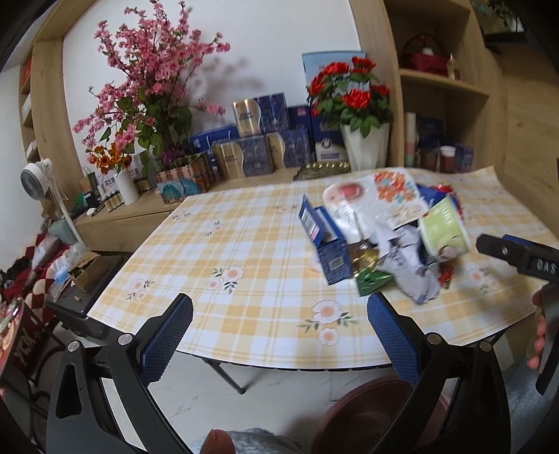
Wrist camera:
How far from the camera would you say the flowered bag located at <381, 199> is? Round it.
In this image, the depth of the flowered bag located at <381, 199> is roughly 0.32 metres.
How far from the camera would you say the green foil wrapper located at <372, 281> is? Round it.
In this image, the depth of the green foil wrapper located at <372, 281> is roughly 0.25 metres.
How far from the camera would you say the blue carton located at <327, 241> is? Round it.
In this image, the depth of the blue carton located at <327, 241> is roughly 0.26 metres.
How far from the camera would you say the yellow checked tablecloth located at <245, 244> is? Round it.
In this image, the depth of the yellow checked tablecloth located at <245, 244> is roughly 0.43 metres.
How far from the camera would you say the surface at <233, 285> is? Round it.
In this image, the depth of the surface at <233, 285> is roughly 0.34 metres.
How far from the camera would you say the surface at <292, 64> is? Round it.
In this image, the depth of the surface at <292, 64> is roughly 0.76 metres.
